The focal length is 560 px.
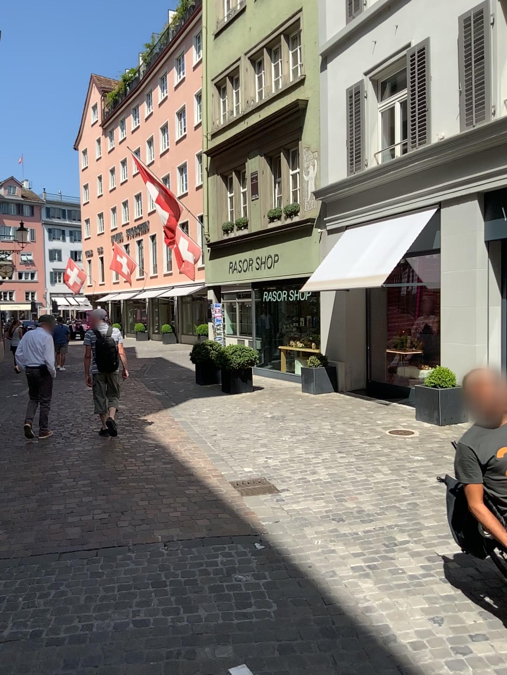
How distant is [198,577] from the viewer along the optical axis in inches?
135

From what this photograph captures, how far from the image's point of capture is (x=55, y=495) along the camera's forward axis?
4.88 m

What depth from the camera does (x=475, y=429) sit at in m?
3.17

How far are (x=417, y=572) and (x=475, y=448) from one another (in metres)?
0.95

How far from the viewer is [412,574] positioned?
3455 millimetres

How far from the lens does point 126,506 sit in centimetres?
465

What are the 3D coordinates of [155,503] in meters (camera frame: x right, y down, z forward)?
(-0.83, 1.41, 4.72)

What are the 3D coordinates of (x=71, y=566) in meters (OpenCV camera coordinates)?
(-1.17, 1.48, 3.59)

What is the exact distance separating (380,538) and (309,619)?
1.20 meters

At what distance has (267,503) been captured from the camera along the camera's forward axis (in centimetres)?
469

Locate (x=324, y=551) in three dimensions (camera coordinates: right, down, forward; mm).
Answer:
(475, 1459, 3805)

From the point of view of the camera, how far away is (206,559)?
12.1 feet

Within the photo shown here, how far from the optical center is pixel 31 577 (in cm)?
346

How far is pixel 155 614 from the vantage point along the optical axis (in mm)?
3012
